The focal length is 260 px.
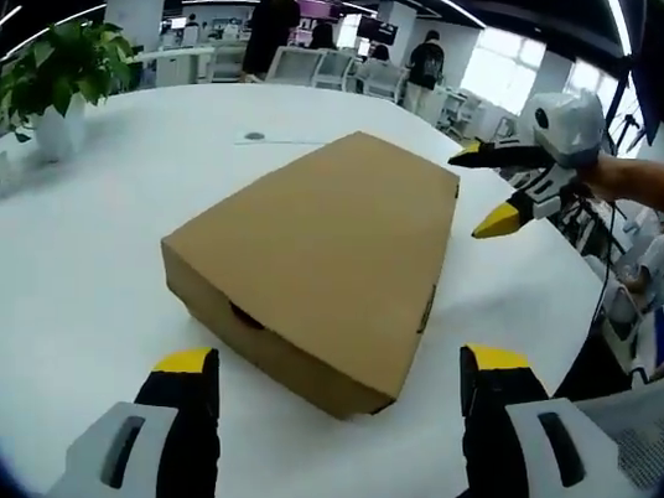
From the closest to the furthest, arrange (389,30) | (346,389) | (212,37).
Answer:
(346,389) → (389,30) → (212,37)

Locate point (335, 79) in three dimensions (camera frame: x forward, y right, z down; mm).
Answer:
(2290, 18, -1731)

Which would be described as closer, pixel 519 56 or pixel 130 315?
pixel 130 315

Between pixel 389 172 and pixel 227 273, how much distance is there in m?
0.190

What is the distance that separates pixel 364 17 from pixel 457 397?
13.560 ft

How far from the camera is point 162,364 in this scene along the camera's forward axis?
81mm

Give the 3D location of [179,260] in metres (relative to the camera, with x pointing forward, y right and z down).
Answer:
(0.131, -0.087, 0.008)

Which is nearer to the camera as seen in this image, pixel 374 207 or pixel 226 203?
pixel 226 203

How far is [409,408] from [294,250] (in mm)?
156

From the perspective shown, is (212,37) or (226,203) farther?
(212,37)

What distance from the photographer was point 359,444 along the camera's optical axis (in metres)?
0.152

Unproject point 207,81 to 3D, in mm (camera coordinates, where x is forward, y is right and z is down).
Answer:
(2267, -1437, -1866)

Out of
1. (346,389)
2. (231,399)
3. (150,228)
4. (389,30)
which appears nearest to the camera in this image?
(346,389)

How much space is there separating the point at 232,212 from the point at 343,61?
8.888 feet

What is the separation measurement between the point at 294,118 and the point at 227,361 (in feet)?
1.869

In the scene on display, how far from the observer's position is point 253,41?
6.137 ft

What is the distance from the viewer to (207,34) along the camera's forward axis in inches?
147.45

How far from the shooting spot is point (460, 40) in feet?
12.888

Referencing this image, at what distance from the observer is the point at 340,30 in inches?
178.99

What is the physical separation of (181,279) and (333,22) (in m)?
3.608

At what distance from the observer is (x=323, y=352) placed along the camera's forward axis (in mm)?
112

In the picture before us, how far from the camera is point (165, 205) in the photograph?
0.921 ft

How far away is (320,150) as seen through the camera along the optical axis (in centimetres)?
25.7
